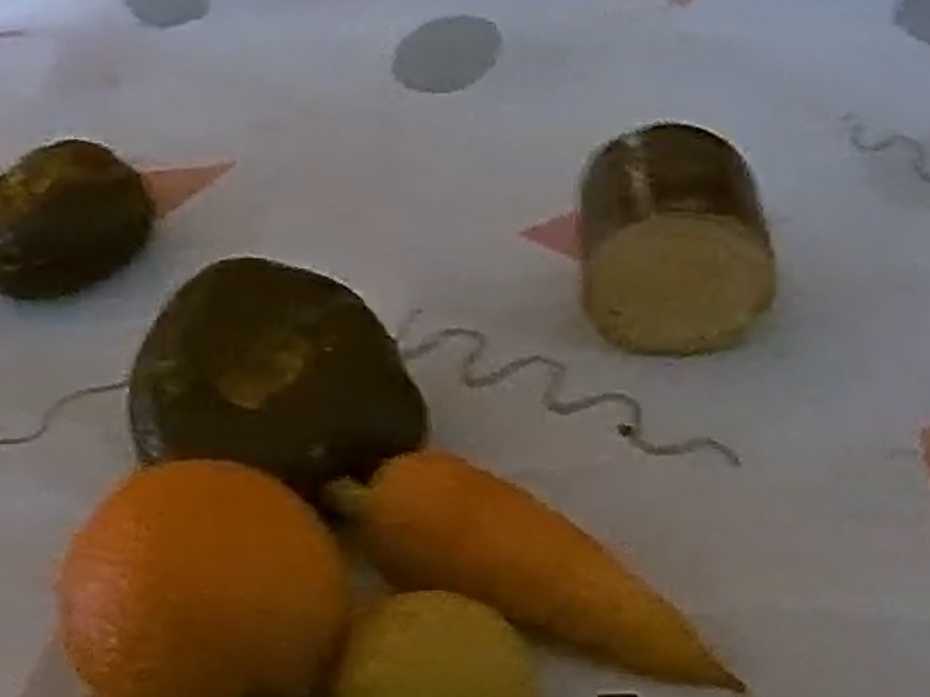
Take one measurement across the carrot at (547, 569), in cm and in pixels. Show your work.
True span ≈ 5.8 cm
Edge pixels: (330, 483), (698, 630)
Span in the image = √((698 − 330)² + (630 − 483)²) = 396 px
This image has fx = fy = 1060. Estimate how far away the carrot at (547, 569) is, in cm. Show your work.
Distance from the camera = focal length × true span ÷ span in the image = 1060 × 5.8 ÷ 396 = 15.5 cm
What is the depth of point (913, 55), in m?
0.246
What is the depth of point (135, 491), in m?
0.136
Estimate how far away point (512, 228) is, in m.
0.219
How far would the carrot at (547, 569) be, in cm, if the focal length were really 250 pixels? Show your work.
Distance from the camera = focal length × true span ÷ span in the image = 250 × 5.8 ÷ 396 = 3.7 cm
